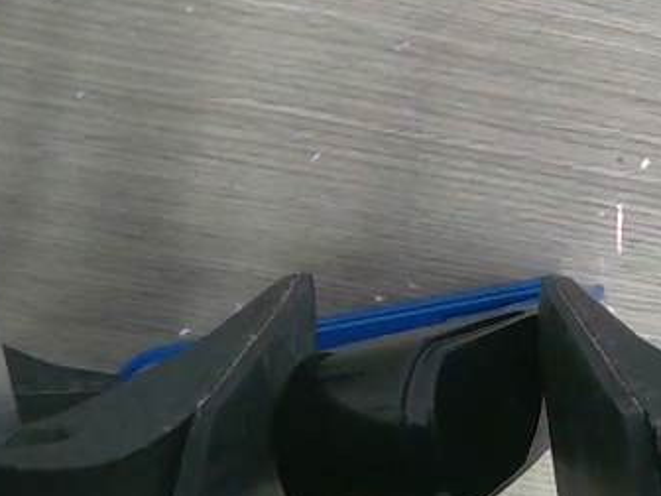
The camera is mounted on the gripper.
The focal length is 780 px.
Give me the depth of the spot at pixel <270, 434>. It's 4.6 inches away.
What's the range from the camera to the spot at pixel <223, 128>? It's 10.3 inches away.
the depth at the spot at pixel <364, 209>? Depth: 10.2 inches.
Now determine: the spot at pixel <549, 130> or the spot at pixel <420, 345>, which is farther from the camera? Looks like the spot at pixel <549, 130>.
Does the spot at pixel <40, 372> lie farther from the camera than the spot at pixel <449, 430>? Yep
Find the real distance, not the image one, between the spot at pixel <449, 430> and the spot at pixel <549, 130>. About 6.7 inches apart.
